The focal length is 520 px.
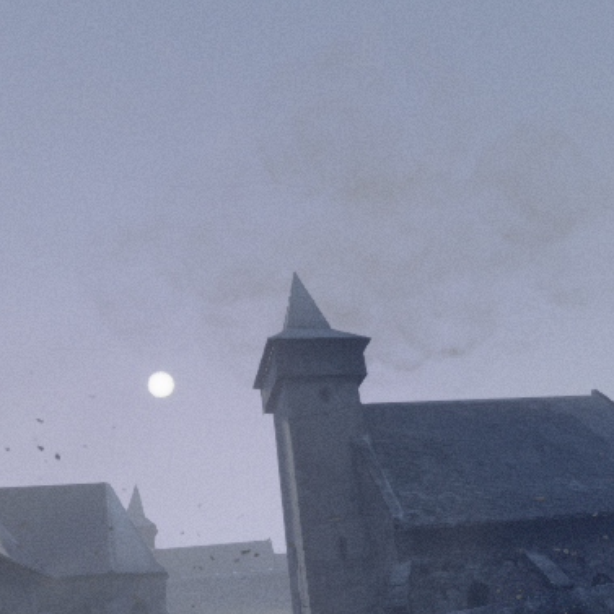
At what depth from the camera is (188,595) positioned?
3652 centimetres

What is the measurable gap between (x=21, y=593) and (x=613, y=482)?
2119cm

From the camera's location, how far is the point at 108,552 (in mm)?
21068

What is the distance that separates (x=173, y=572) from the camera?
47674mm

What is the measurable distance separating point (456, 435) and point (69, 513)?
18.0 meters

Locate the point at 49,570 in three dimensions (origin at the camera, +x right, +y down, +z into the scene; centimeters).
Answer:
(-1074, 1108, 1976)

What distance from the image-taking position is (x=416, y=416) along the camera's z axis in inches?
871

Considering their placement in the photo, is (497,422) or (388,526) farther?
(497,422)

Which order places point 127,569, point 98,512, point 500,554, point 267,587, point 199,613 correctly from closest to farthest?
point 500,554 < point 127,569 < point 98,512 < point 199,613 < point 267,587

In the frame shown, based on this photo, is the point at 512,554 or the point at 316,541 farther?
the point at 316,541

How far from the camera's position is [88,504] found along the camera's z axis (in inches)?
930

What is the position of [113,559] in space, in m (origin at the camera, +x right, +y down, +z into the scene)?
(-8.44, 11.08, 20.81)

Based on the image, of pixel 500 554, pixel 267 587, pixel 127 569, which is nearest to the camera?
pixel 500 554

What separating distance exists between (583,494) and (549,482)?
1127mm

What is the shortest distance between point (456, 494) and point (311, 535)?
17.1 ft

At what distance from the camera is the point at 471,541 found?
15868 mm

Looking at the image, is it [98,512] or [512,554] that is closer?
[512,554]

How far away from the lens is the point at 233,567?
161ft

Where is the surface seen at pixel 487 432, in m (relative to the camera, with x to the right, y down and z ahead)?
(7.49, 5.41, 21.39)

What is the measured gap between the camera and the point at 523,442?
824 inches

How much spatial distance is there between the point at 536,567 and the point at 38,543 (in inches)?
786

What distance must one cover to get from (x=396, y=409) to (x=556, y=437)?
21.6ft

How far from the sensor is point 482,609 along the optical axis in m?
11.3
